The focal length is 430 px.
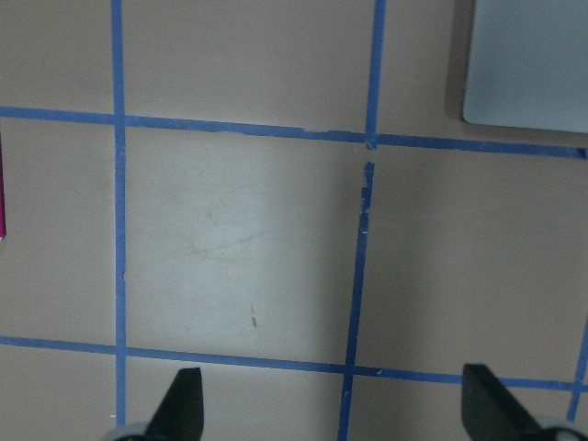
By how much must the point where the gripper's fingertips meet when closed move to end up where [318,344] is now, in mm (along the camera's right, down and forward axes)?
(11, 71, 287)

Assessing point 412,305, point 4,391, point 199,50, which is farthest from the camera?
point 4,391

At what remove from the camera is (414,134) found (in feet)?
1.33

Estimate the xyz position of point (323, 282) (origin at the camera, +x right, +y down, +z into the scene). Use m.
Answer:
(0.028, 0.062, 0.435)

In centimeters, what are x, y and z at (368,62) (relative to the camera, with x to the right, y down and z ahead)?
(6.7, -14.7, 39.4)

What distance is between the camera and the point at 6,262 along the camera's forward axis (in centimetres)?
43.8

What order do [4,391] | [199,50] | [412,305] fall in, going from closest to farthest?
1. [199,50]
2. [412,305]
3. [4,391]

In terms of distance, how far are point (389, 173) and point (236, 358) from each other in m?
0.25

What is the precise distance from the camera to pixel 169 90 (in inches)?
15.86

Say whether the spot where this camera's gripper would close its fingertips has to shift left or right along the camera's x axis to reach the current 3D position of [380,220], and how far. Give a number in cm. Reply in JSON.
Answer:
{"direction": "right", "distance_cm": 7.1}

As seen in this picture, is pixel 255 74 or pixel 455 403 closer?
pixel 255 74

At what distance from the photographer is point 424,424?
0.46 m

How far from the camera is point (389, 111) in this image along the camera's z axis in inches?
15.81

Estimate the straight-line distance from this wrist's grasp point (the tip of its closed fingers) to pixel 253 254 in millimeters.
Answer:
277

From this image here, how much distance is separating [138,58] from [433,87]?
27.7 cm

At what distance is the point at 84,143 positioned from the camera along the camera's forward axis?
414mm

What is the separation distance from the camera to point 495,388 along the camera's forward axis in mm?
126

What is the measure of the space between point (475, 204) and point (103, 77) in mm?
377

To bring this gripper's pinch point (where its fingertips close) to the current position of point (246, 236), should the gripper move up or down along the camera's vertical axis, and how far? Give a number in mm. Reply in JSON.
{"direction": "up", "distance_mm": 43}

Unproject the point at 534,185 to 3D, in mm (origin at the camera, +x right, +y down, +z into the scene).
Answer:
(229, -36, 411)

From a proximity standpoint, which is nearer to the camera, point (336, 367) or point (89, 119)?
point (89, 119)

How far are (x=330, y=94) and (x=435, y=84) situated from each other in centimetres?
9.8

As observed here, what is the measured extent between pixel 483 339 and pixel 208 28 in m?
0.41

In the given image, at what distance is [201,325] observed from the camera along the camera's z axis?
1.465 ft

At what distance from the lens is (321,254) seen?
42.9 cm

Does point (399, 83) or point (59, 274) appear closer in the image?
point (399, 83)

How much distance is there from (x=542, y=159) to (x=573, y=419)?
285mm
